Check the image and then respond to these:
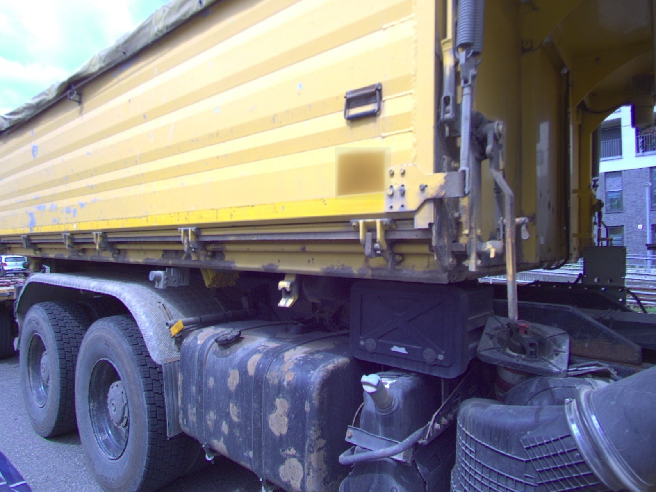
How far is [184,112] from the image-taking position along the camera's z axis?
5.04ft

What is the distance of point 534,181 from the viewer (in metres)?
1.24

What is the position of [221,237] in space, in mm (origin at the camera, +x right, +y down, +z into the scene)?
(-414, -34, 1569)

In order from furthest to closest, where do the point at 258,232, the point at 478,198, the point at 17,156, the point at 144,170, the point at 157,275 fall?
the point at 17,156 > the point at 157,275 > the point at 144,170 > the point at 258,232 > the point at 478,198

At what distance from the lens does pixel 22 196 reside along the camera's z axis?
323 cm

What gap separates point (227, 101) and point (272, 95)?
0.57 ft

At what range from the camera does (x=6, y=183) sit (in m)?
3.54

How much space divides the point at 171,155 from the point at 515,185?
1246mm

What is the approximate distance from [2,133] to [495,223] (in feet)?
14.4

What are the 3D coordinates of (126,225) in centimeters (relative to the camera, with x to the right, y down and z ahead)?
(-117, -12, 231)

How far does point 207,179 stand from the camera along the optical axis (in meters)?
1.90

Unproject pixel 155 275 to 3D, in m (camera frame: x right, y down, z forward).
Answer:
(-1.16, 0.19, 2.70)

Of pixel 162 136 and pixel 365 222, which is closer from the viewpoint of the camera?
pixel 365 222

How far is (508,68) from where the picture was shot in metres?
1.29

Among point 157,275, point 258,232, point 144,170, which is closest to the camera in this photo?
point 258,232

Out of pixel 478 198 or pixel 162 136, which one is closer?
pixel 478 198

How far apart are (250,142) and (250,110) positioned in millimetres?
321

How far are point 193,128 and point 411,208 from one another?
36.7 inches

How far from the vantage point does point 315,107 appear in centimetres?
142

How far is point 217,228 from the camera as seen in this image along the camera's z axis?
1.57 metres

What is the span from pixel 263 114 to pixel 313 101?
200 mm

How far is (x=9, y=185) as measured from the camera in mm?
3469

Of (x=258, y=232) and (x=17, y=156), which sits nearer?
(x=258, y=232)
